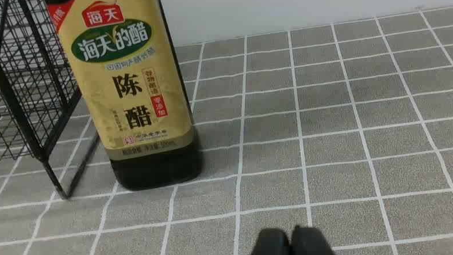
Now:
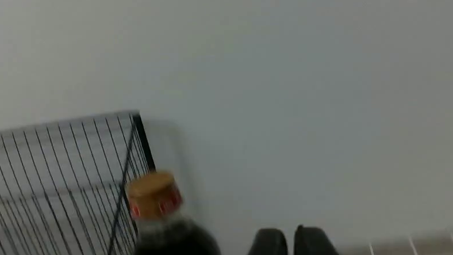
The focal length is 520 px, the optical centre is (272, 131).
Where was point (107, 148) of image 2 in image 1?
out of view
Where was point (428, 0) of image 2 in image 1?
out of view
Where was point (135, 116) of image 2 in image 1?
out of view
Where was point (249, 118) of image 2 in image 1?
out of view
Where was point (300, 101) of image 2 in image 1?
out of view
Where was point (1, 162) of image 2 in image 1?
out of view
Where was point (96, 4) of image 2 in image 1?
out of view
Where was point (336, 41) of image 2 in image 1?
out of view
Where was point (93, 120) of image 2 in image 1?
out of view
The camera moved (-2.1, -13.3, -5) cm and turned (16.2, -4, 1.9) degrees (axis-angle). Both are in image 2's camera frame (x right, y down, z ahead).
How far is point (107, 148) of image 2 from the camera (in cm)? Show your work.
Match in image 1: out of view, so can't triangulate
Estimated depth ≈ 58.2 cm
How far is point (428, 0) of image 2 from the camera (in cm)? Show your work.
Match in image 1: out of view, so can't triangulate
Estimated depth ≈ 51.6 cm
